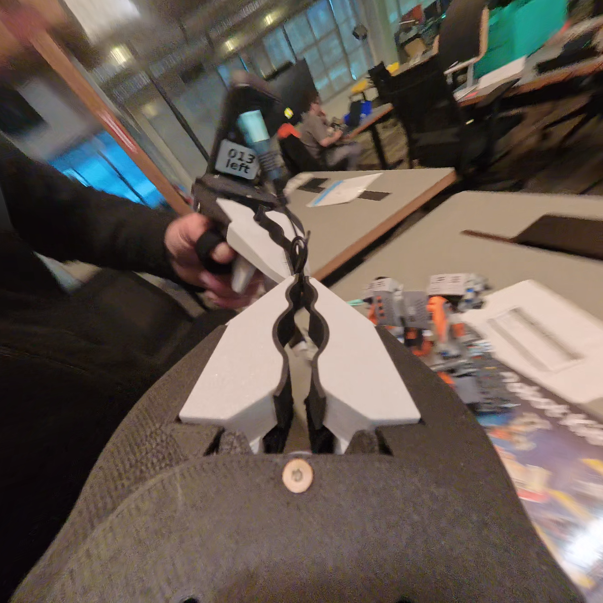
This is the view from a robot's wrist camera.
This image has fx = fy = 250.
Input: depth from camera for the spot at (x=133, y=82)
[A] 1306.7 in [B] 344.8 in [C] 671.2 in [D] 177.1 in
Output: D
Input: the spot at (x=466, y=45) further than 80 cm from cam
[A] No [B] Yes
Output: B
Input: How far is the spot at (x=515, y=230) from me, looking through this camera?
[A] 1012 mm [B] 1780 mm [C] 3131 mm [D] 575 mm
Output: D
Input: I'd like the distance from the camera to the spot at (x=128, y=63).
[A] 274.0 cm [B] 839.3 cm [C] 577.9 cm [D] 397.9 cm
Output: D
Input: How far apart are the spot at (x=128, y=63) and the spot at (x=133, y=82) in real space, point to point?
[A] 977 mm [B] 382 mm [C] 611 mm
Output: C
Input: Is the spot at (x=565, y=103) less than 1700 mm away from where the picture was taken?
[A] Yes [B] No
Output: B
